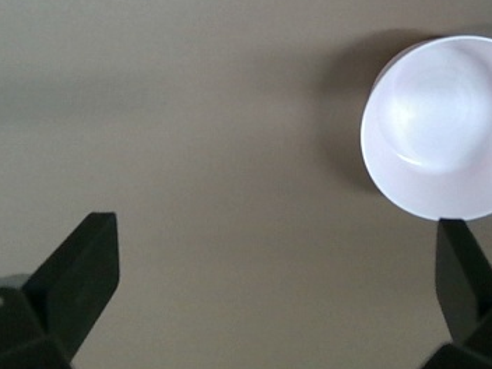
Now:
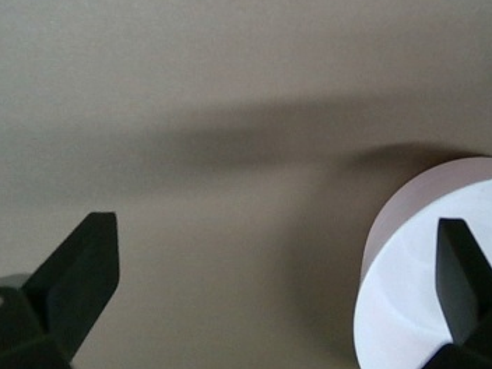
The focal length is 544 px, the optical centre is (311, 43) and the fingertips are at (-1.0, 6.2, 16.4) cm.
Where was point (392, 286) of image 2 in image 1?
[385, 125]
